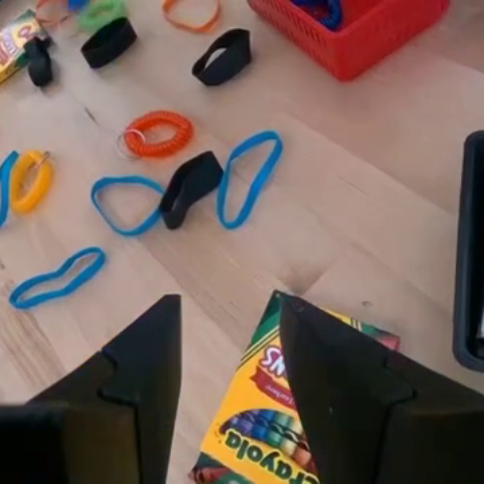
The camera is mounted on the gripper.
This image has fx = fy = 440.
Estimate the distance from the fingertips to the red basket located at (383, 22).
(1) 53 millimetres
(2) 114 millimetres
(3) 246 millimetres
3
